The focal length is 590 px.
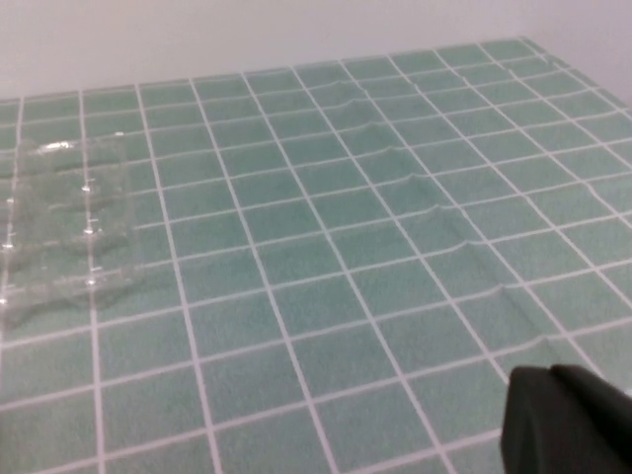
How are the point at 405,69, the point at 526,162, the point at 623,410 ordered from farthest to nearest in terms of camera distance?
1. the point at 405,69
2. the point at 526,162
3. the point at 623,410

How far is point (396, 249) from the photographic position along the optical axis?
0.383 meters

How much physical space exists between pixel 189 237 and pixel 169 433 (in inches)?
5.40

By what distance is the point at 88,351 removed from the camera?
31.3 cm

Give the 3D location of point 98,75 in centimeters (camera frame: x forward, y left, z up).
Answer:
(52.2, 18.2, 14.7)

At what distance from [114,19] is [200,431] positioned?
1.205 feet

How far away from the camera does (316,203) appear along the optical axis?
413mm

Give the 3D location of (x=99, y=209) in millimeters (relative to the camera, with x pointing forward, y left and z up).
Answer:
(396, 138, 22)

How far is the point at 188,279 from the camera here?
0.354 m

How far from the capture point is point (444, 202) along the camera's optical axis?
42.2 centimetres

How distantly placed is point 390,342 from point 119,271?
0.541ft

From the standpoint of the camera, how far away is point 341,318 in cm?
33.8

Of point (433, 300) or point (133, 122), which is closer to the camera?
point (433, 300)

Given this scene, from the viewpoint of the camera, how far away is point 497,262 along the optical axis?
0.379 meters

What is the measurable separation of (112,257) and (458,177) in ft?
0.830

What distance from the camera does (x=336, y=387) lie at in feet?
0.997

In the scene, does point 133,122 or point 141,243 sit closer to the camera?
point 141,243
